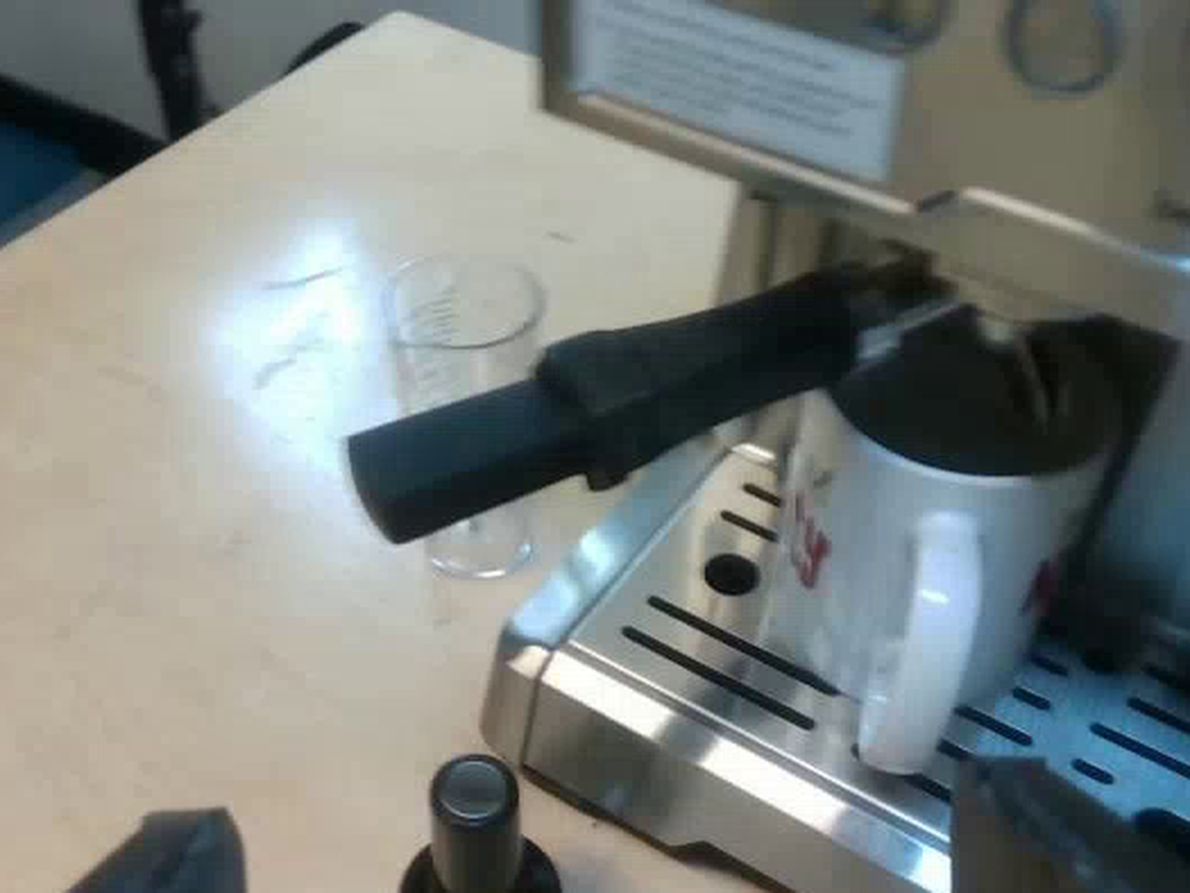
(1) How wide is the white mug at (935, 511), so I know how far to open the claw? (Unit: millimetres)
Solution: around 77 mm
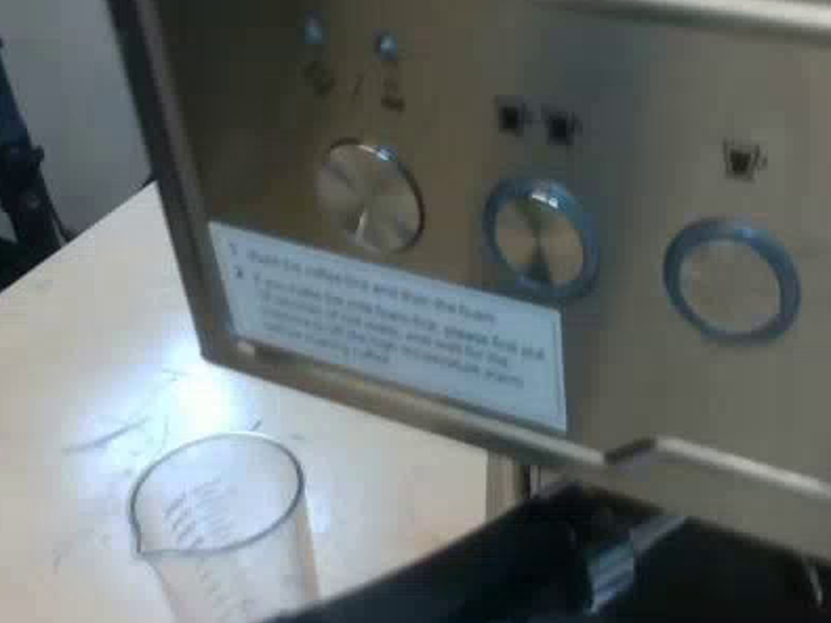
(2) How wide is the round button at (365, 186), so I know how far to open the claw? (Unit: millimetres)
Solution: around 19 mm
